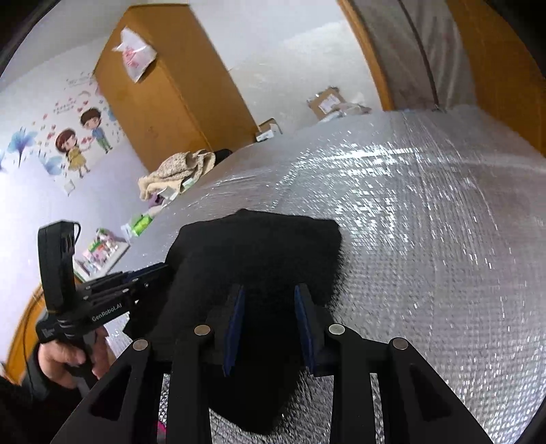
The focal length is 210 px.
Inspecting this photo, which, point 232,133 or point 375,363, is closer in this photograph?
point 375,363

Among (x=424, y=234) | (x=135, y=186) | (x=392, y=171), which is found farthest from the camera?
(x=135, y=186)

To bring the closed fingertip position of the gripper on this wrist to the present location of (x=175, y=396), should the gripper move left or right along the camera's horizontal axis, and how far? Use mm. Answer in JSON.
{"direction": "left", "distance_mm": 29}

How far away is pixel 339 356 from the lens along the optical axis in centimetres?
6.5

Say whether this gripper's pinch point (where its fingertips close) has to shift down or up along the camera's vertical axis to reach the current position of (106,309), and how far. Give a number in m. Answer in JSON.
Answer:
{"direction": "down", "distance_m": 0.034}

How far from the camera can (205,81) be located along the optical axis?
3.512 feet

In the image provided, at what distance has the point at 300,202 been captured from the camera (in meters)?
0.277

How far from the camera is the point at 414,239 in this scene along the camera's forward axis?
0.153m

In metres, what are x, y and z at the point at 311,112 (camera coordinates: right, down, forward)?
(0.277, -0.851, 1.274)

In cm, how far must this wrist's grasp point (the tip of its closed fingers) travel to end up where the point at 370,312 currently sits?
7.1

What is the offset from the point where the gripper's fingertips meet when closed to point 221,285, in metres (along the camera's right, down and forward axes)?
(-0.042, 0.005, 0.037)

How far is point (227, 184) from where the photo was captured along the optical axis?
46.5 centimetres

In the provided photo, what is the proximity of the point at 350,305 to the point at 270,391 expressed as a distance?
0.083 meters

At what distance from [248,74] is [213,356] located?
66.37 inches

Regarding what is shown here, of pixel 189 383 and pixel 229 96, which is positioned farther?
pixel 229 96

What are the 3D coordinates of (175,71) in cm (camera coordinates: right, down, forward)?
(-56.8, -96.4, 86.9)

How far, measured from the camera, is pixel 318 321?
0.280 ft

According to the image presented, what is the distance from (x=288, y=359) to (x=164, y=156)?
1.594m

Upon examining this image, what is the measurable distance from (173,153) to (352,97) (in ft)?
4.122

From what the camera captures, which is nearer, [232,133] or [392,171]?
[392,171]

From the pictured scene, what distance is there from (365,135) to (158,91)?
1.248 meters

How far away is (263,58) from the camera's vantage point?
1.086m

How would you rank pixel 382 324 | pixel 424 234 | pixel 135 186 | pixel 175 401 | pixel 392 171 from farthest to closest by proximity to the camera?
pixel 135 186 > pixel 392 171 > pixel 424 234 > pixel 382 324 > pixel 175 401

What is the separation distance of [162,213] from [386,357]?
0.644 meters

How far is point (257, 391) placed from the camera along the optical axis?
0.111m

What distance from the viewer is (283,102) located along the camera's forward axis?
51.35 inches

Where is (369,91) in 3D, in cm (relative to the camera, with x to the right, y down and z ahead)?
(61.4, -89.7, 99.1)
